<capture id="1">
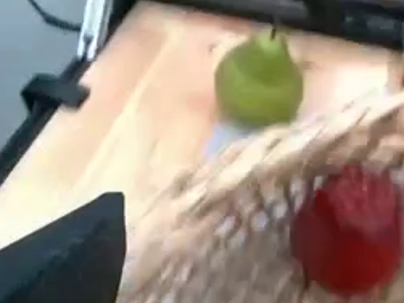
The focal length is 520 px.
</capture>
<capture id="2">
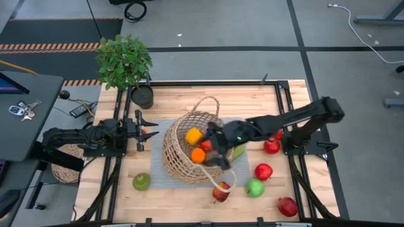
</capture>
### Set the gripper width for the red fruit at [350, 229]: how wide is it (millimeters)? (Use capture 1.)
That'd be about 69 mm.

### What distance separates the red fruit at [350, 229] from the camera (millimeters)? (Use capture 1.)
The depth is 305 mm.

